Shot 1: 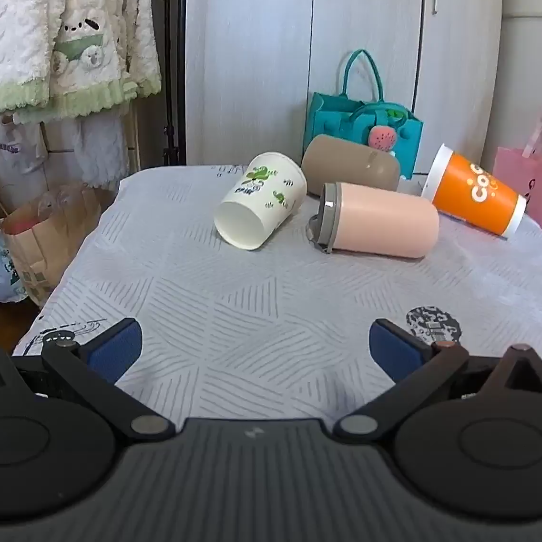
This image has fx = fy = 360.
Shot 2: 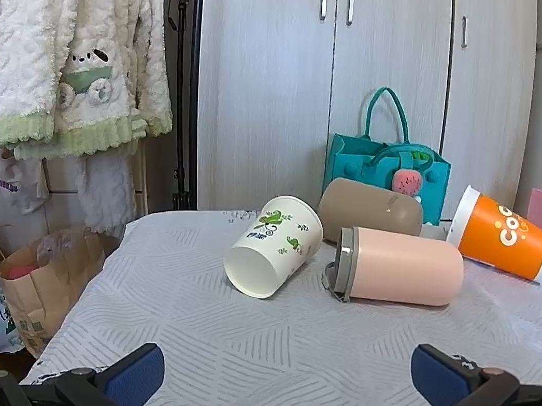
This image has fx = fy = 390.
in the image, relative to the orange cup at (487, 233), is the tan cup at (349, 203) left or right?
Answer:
left
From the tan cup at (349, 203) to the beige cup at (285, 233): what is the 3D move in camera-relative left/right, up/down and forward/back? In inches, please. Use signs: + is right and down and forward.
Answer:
(-2.7, +1.5, -3.1)
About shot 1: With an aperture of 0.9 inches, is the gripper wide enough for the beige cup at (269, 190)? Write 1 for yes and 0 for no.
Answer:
0
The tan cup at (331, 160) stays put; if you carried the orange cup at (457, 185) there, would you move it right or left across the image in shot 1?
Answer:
left
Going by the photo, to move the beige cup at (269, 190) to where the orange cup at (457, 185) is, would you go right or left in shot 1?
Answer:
right
